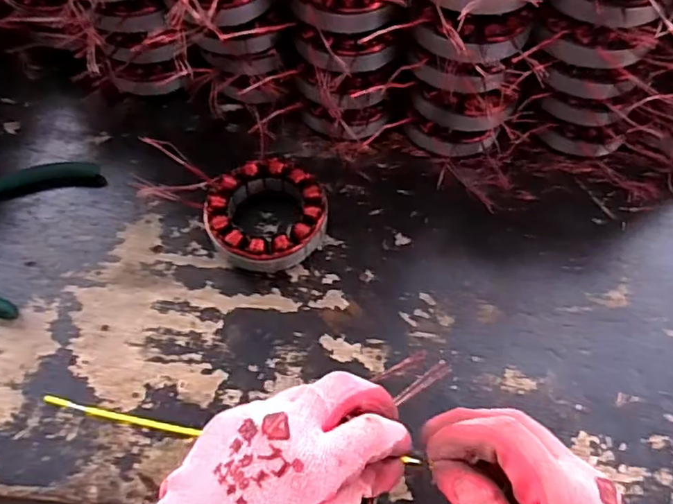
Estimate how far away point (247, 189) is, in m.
0.404
